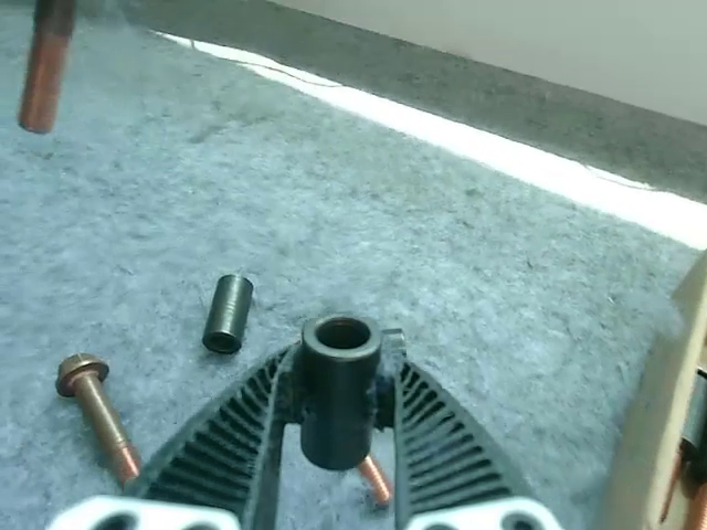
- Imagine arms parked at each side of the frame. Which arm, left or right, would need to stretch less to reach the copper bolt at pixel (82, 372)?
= left
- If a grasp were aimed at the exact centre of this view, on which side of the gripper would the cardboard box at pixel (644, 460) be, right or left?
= right
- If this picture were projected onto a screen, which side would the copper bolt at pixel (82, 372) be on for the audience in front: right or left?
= left
